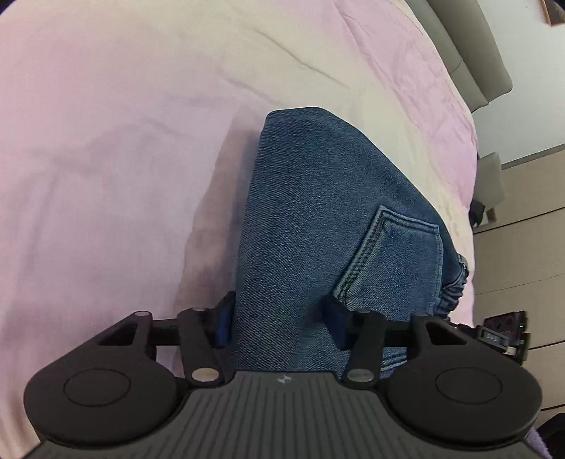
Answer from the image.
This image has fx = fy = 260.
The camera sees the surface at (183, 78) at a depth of 19.0 centimeters.
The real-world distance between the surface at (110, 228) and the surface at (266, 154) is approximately 11.2 centimeters.
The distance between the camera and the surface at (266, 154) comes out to 17.4 centimeters.
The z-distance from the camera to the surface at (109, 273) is 12.8 centimeters.
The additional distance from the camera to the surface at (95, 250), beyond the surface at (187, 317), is 3.0 centimeters.
